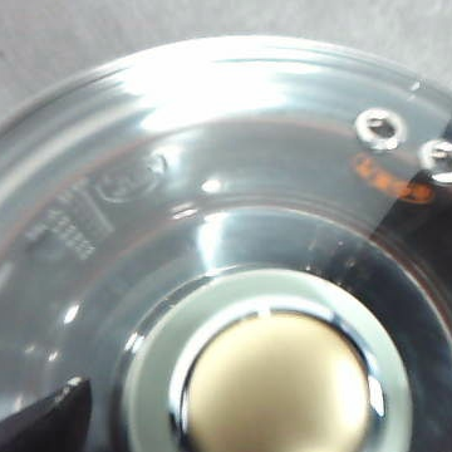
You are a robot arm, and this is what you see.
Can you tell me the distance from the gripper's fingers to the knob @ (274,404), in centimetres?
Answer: Something like 0.9 cm.
